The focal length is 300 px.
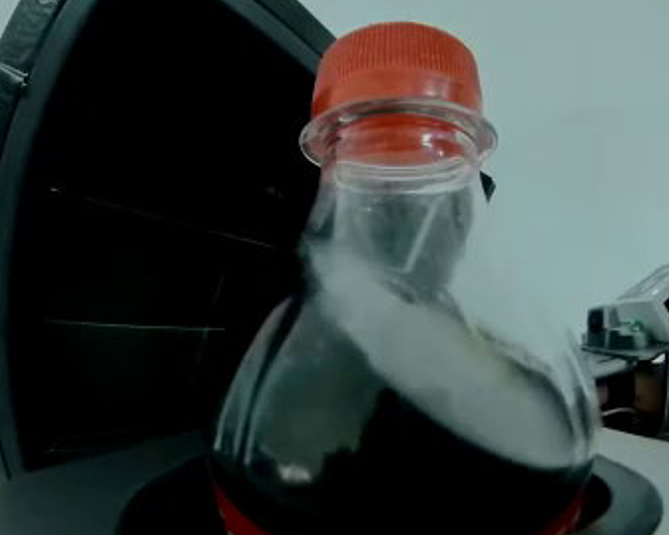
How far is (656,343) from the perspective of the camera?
114mm

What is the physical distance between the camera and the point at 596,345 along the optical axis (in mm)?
165

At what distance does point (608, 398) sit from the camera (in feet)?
0.418

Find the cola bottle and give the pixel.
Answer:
(401,410)

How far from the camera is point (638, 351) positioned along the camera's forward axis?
120mm

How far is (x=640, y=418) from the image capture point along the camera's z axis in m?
0.119
